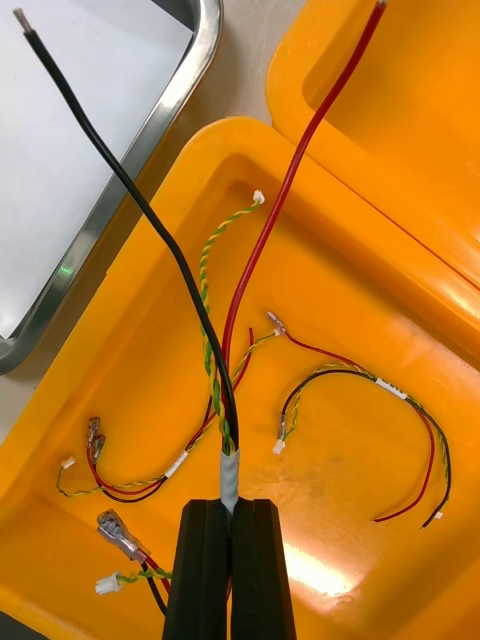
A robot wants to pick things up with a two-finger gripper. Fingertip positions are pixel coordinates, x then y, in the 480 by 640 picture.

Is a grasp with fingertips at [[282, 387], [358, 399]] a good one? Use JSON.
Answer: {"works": false, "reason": "slips"}

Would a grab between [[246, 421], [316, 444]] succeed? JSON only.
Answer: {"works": true}

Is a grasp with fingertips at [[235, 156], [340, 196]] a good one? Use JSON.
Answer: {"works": true}

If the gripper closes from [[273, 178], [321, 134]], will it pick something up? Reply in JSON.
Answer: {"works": false, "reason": "too_narrow"}

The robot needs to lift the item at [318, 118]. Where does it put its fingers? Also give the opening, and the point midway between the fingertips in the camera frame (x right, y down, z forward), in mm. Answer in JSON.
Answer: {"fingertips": [[269, 142], [324, 170]], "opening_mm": 26, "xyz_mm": [27, -67, 162]}

